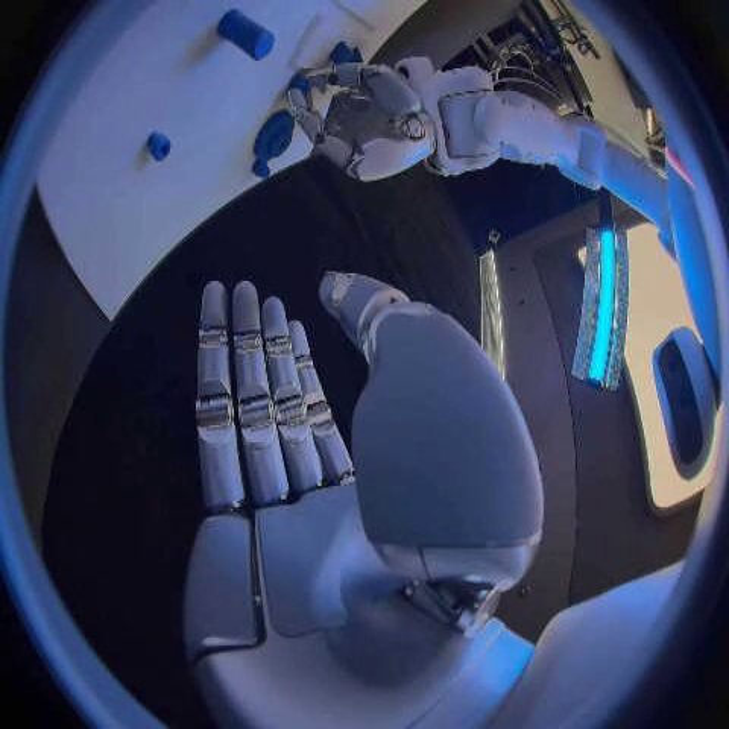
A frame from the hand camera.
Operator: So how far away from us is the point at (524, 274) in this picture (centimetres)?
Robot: 177.4 centimetres.
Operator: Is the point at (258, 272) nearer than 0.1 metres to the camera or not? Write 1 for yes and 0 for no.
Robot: 0
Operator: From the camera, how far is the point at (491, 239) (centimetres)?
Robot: 211.8 centimetres.
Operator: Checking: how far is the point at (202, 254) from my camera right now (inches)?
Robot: 7.4 inches.
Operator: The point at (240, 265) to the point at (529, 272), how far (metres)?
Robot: 2.657 metres.
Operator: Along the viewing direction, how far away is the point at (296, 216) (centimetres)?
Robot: 30.0 centimetres.
